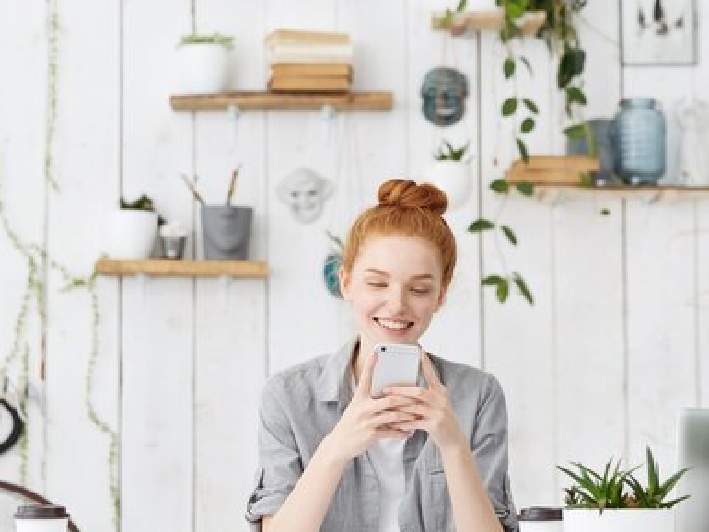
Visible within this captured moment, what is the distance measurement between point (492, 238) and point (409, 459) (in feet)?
4.90

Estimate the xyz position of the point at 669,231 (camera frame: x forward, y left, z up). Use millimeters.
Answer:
(4099, -835, 93)

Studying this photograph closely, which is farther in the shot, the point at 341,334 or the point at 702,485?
the point at 341,334

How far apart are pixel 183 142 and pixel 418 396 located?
191 cm

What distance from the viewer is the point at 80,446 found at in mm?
4006

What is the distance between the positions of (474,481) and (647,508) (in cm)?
69

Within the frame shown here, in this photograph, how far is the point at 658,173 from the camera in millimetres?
4010

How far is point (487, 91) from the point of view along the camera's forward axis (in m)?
4.09

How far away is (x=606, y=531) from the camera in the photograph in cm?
176

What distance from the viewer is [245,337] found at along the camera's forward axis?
4043mm

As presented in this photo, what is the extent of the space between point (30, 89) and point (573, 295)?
4.96 feet

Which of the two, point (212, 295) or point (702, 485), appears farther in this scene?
point (212, 295)

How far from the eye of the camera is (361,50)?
161 inches

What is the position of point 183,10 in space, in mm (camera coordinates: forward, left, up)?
(4083, 447, 669)

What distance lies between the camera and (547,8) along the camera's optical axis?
4003mm

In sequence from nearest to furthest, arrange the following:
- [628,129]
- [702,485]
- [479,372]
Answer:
[702,485], [479,372], [628,129]

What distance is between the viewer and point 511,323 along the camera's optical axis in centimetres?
406

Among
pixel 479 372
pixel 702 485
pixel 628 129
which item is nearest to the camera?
pixel 702 485

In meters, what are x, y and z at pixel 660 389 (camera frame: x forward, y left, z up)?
(4.08, -0.81, -0.33)

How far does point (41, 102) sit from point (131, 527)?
3.67 ft

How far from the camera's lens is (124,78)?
4.07 m

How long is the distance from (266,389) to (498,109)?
159cm
